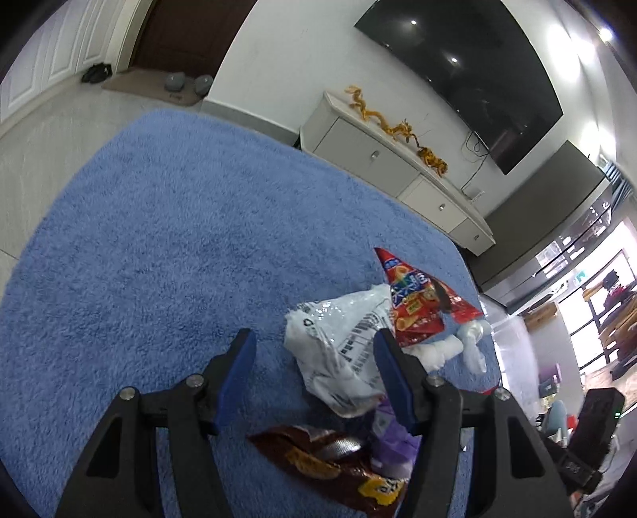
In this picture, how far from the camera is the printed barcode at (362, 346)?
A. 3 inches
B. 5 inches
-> B
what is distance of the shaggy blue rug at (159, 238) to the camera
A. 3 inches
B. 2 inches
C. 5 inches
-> C
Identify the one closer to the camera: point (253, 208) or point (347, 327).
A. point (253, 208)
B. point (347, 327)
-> B
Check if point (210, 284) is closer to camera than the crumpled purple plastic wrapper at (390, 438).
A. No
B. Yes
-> A
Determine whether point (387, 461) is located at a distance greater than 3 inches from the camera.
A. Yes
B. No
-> A
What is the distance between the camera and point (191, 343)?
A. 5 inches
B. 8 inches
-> A
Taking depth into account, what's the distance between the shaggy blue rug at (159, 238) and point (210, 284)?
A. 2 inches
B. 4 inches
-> A
